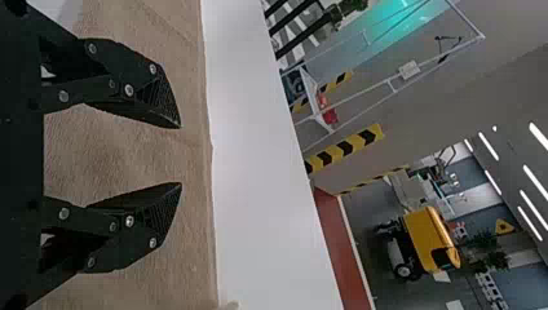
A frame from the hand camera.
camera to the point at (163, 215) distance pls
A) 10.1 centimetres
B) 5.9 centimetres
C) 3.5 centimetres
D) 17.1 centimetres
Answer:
D
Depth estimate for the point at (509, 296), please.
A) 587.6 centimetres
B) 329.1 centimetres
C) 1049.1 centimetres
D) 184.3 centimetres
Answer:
C
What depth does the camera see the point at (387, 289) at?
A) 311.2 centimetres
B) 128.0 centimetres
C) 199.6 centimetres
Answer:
A
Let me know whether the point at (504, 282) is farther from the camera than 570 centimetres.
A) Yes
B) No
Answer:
A
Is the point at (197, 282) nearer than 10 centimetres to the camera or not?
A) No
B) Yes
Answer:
A
